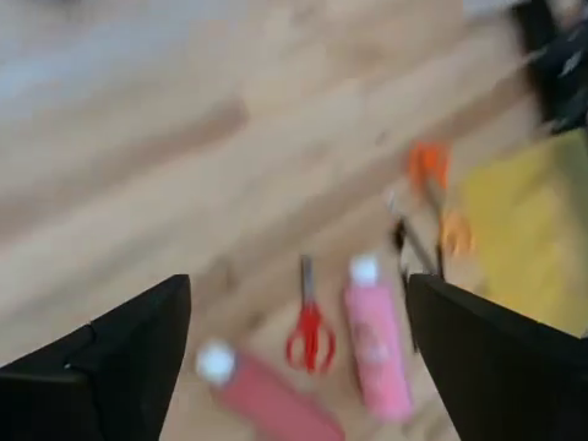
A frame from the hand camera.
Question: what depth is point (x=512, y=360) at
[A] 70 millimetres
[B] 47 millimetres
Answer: A

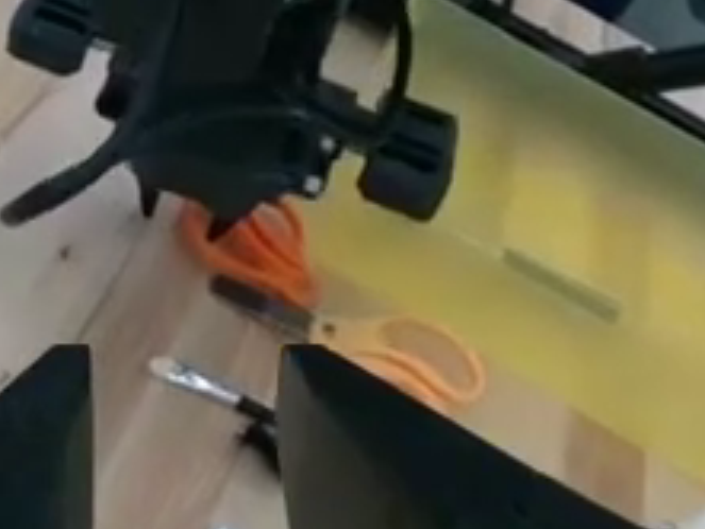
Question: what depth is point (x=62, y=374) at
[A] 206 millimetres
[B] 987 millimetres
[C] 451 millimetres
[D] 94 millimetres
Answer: D

